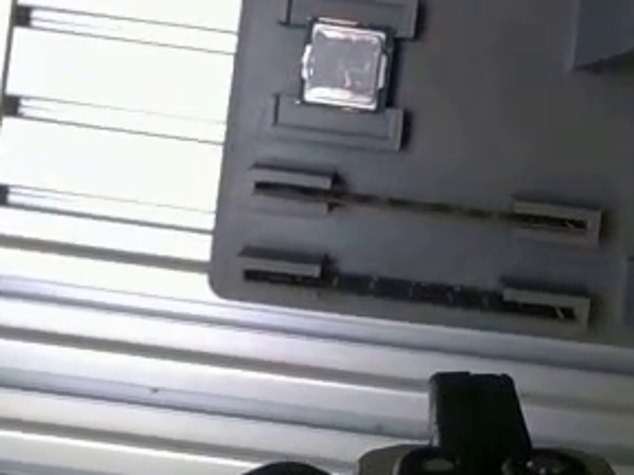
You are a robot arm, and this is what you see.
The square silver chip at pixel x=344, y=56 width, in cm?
3.6 centimeters, roughly.
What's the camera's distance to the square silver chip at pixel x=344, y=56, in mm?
I'd say 359 millimeters.
